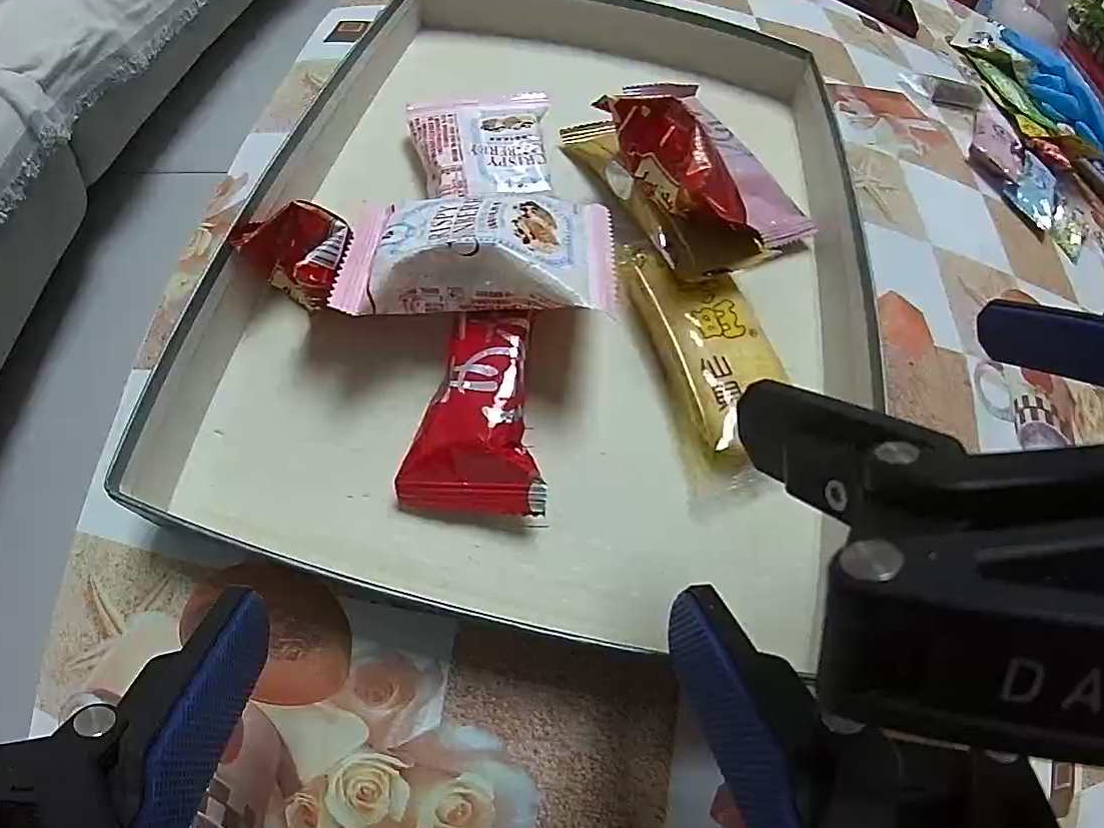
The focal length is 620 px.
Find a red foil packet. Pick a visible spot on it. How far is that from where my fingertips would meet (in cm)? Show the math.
Where the fingertips would meet: at (466, 594), depth ~ 13.1 cm
Red foil packet: at (468, 461), depth ~ 16.0 cm
Ahead = object depth - fingertip depth = 16.0 - 13.1 = 2.9 cm
Right of the fingertips ~ 0.1 cm
Down from the fingertips ~ -2.8 cm
Distance = sqrt(ahead**2 + right**2 + down**2) = sqrt(2.9**2 + 0.1**2 + (-2.8)**2) = 4.0 cm
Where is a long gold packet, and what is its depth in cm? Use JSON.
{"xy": [713, 348], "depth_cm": 17.7}
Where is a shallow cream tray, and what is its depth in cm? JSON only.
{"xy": [268, 434], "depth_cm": 18.3}
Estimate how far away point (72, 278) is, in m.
0.863
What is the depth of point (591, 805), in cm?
14.1
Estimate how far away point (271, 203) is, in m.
0.194
